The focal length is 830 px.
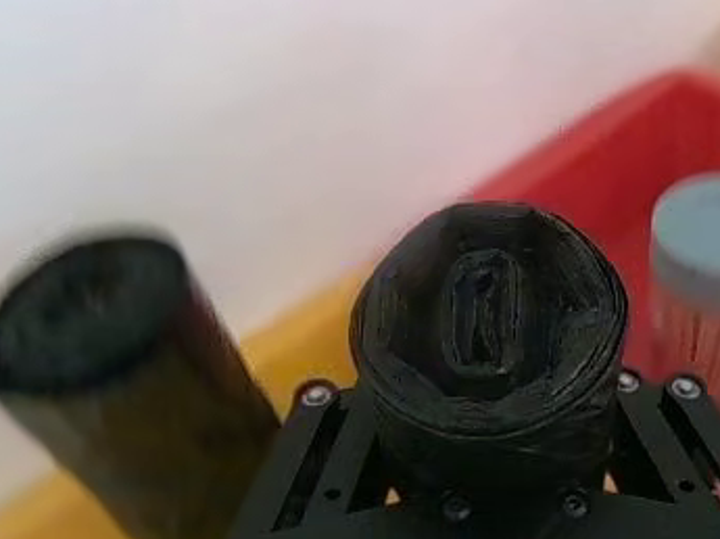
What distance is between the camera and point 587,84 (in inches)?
13.70

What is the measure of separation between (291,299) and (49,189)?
0.323ft

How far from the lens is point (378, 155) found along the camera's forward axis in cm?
30.6

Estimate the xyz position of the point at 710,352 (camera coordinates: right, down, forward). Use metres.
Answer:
(0.122, 0.029, 0.276)

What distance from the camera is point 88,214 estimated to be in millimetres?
248

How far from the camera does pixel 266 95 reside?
0.872ft

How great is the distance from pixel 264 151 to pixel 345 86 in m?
0.04

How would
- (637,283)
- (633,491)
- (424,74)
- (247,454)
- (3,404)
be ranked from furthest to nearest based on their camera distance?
(637,283)
(424,74)
(247,454)
(3,404)
(633,491)

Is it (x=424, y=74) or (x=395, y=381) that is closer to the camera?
(x=395, y=381)

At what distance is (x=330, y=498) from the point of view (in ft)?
0.45

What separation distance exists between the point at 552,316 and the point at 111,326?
0.10 metres

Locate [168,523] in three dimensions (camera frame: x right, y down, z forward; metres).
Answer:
(-0.043, 0.058, 0.199)

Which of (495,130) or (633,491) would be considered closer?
(633,491)

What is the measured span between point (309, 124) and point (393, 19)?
4.7 cm

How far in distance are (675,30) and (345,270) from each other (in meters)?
0.20

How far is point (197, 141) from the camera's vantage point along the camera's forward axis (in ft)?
0.85

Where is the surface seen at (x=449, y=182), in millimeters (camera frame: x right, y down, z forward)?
(37, -36, 335)

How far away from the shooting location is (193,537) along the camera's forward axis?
205 millimetres

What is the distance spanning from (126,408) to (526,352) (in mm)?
90

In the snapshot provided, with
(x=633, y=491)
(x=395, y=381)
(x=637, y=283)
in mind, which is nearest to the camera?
(x=395, y=381)

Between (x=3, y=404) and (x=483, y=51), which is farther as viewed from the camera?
(x=483, y=51)

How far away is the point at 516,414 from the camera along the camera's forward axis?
0.11 m

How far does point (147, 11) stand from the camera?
232 mm
